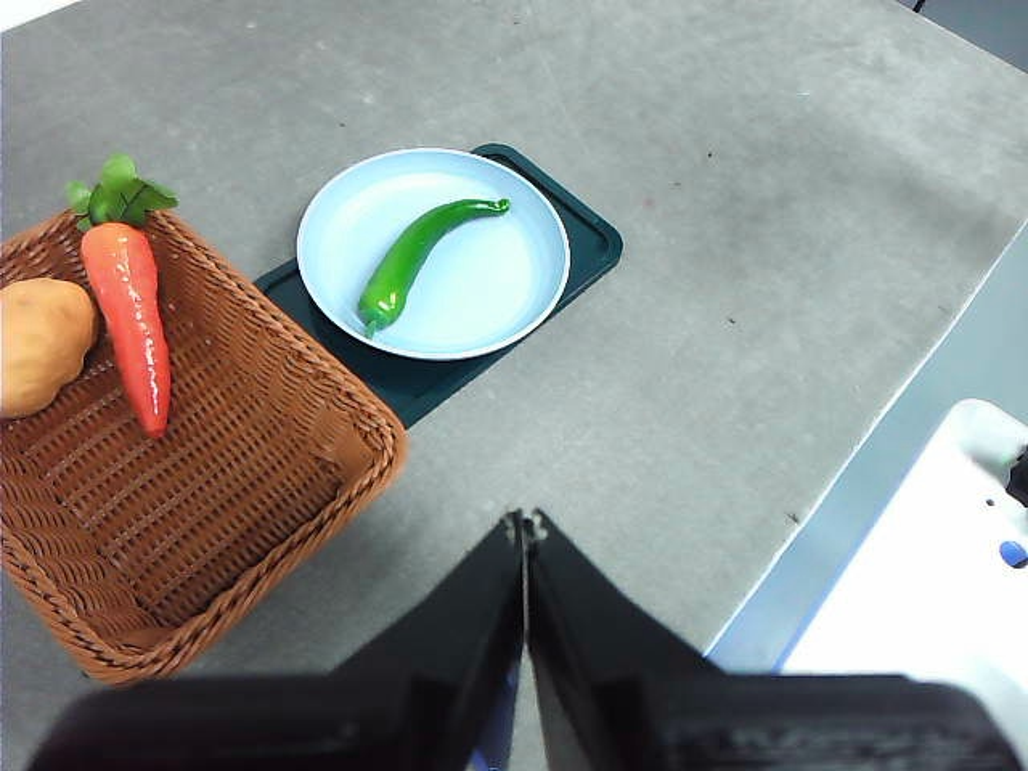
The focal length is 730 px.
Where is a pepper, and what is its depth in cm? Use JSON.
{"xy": [383, 297], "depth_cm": 50.5}
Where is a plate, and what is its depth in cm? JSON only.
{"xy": [490, 281], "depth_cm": 55.7}
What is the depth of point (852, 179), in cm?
66.3
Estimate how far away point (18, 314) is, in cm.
42.8
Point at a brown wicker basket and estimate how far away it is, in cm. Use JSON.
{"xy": [145, 545], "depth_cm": 42.3}
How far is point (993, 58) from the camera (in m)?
0.785
